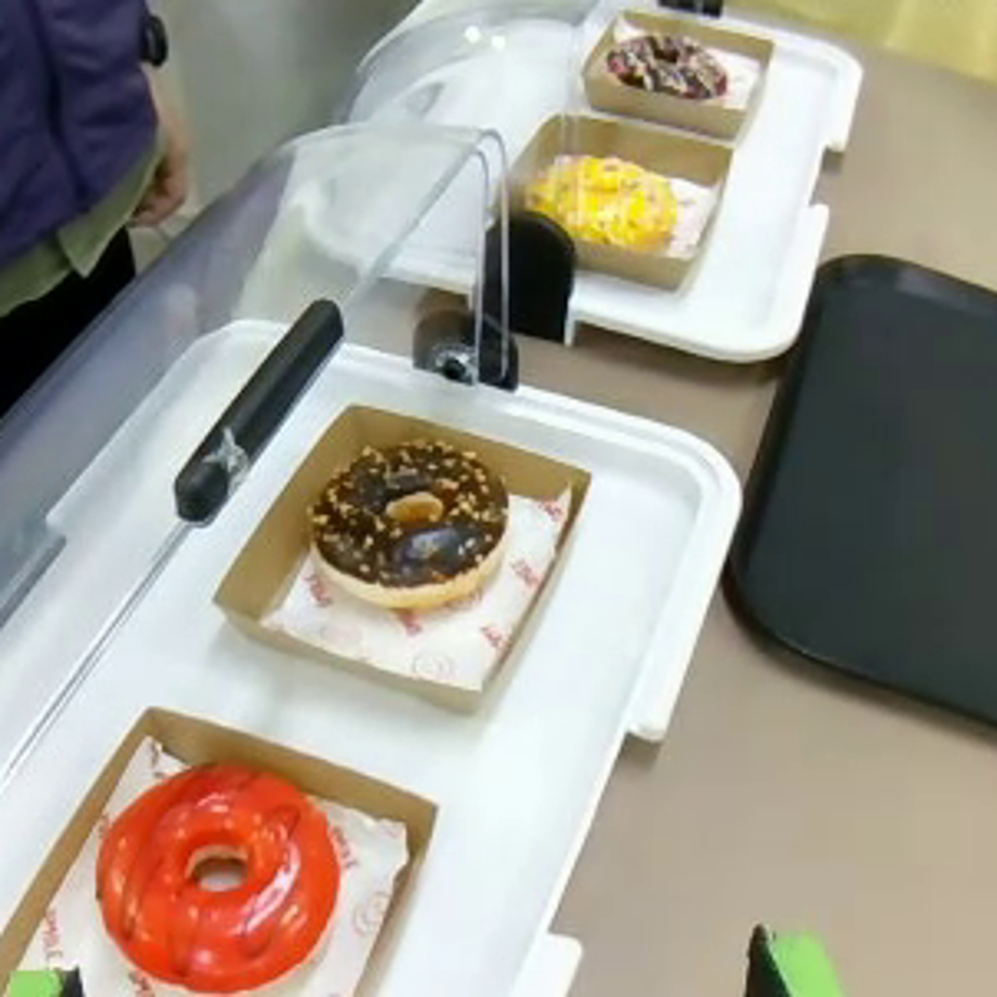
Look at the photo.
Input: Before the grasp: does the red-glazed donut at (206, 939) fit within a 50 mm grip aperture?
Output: No
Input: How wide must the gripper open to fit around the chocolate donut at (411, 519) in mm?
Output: 90
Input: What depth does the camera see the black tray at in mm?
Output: 566
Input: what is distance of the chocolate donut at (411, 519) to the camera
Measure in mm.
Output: 552
